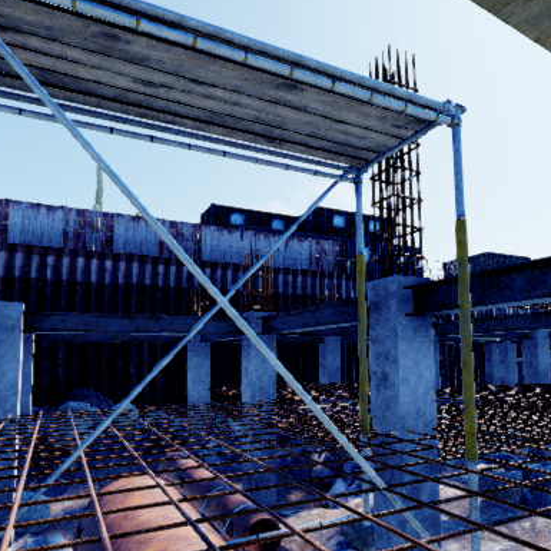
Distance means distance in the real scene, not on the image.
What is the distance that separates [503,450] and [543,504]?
7306 millimetres

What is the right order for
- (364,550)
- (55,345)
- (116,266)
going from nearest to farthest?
(364,550) → (55,345) → (116,266)

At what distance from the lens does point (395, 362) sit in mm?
5709

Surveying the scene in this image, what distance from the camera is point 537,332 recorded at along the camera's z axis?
47.2ft

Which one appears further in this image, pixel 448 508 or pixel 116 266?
pixel 116 266

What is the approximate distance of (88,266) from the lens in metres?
18.4

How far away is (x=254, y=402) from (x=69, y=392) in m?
10.3

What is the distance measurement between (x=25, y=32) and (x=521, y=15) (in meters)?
3.32

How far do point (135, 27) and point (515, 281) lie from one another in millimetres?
3979

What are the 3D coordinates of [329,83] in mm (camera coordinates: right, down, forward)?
(421, -1417, 3542)

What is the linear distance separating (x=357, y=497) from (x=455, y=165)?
9960mm

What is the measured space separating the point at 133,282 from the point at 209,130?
1518cm

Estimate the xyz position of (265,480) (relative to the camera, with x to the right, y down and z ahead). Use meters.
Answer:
(-0.20, 4.54, 9.79)

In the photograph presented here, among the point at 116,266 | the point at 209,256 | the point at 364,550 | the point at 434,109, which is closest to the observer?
the point at 434,109

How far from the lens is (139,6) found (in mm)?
3006

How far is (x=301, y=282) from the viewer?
2222cm

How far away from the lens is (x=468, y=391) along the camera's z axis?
12.0ft

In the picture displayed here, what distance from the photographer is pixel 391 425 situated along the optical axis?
5.67 meters

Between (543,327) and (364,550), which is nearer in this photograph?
(364,550)

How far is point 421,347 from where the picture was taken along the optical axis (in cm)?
585

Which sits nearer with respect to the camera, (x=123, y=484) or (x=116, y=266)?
(x=123, y=484)

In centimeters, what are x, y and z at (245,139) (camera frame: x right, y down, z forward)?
(-28, -134, 477)

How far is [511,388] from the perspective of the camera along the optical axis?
12.1 meters
